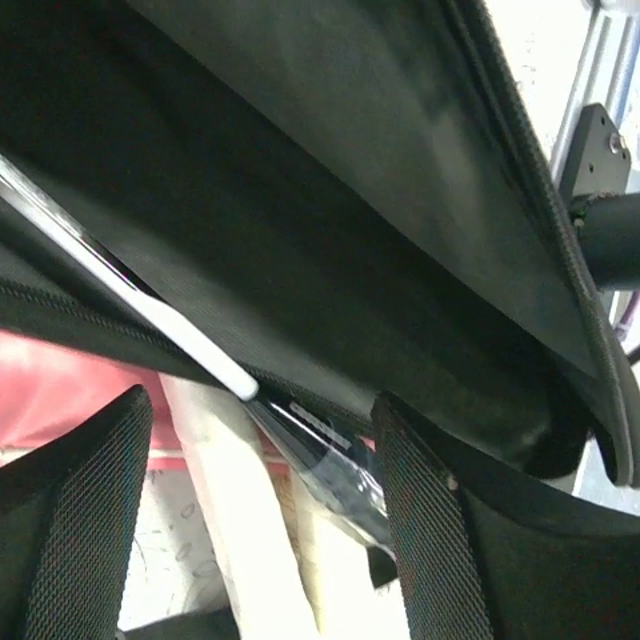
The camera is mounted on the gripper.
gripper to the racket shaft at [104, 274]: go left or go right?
left

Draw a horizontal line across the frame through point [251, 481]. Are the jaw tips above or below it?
above

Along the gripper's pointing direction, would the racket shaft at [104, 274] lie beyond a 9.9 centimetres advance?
nope

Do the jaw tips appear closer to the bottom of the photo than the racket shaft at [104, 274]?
yep

